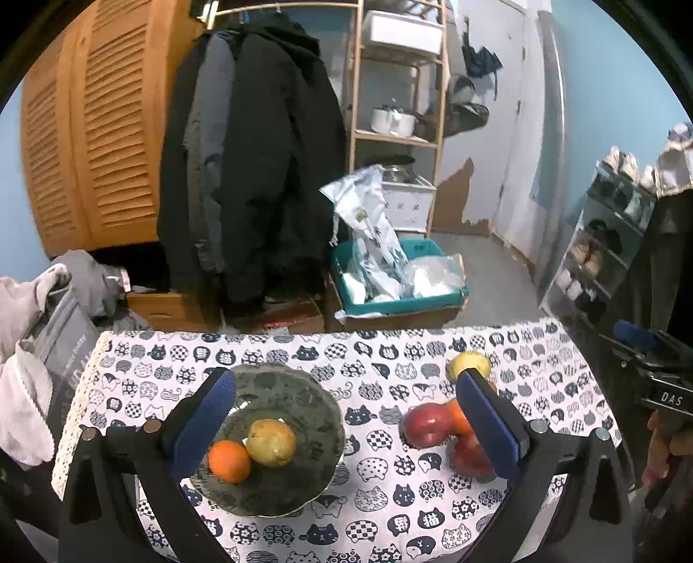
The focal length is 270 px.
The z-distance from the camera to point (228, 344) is 46cm.
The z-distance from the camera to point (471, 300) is 126cm.
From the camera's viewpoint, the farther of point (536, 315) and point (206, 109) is point (536, 315).
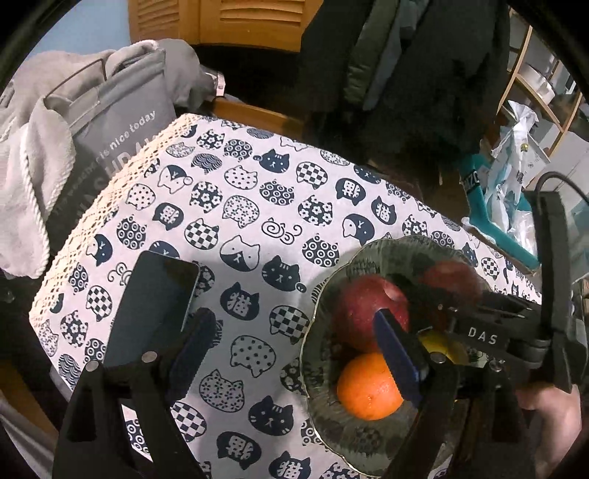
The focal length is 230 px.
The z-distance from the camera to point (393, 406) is 14cm.
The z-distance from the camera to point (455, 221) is 45cm.
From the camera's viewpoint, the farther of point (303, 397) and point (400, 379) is point (303, 397).
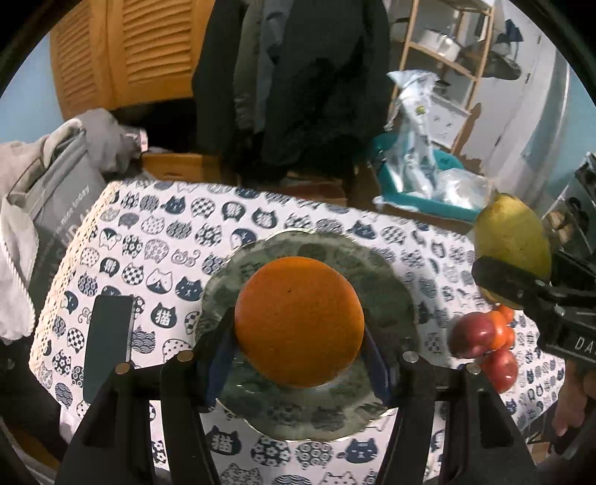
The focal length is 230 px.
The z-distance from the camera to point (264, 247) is 32cm.
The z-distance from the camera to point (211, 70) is 37cm.
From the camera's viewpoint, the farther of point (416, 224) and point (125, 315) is point (416, 224).
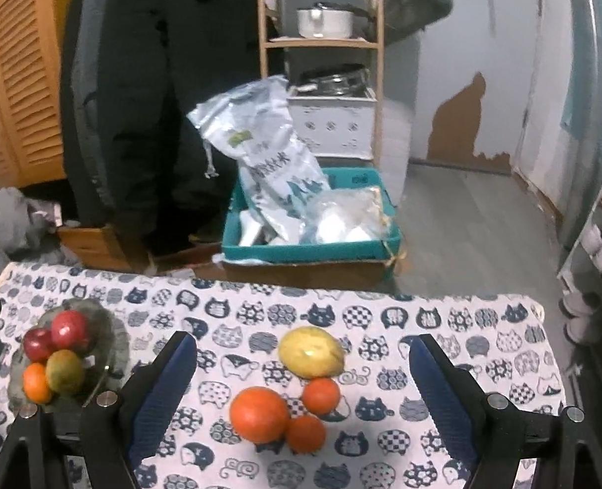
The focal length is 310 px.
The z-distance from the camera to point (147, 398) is 7cm.
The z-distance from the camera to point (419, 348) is 10cm.
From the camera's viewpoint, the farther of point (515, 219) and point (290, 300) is point (515, 219).
